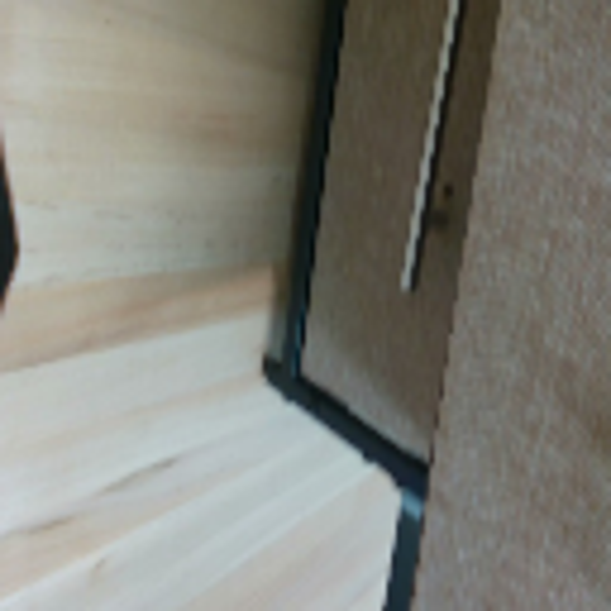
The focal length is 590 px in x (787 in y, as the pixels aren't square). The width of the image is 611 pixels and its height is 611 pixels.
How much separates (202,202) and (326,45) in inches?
5.38

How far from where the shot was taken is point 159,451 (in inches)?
16.60

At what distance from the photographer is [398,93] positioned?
0.415 meters

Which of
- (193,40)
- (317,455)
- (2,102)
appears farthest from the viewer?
(317,455)

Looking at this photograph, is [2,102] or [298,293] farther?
[298,293]

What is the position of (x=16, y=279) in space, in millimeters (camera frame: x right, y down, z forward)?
(-154, -10, 316)

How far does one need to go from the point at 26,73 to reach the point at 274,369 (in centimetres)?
25.3

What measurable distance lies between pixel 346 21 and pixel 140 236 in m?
0.195

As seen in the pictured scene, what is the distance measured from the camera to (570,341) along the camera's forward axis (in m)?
0.192

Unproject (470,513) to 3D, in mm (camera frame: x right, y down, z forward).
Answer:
(60, 57, 217)

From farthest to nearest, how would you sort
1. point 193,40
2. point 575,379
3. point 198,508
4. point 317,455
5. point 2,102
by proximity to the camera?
1. point 317,455
2. point 198,508
3. point 193,40
4. point 2,102
5. point 575,379

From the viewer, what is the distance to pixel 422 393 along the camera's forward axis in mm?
412

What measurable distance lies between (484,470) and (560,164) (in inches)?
3.26

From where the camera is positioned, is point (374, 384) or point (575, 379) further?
point (374, 384)

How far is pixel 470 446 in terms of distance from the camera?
0.215 m

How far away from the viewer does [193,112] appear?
1.253ft

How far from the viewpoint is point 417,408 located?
1.361 ft

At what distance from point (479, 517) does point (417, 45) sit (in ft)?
0.888

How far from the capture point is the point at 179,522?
0.453 meters

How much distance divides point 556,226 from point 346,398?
272 millimetres

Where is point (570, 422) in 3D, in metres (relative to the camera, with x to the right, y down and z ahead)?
(0.086, 0.029, 0.193)

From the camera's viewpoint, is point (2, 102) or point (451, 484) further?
point (2, 102)

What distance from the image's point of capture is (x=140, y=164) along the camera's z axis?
360 millimetres
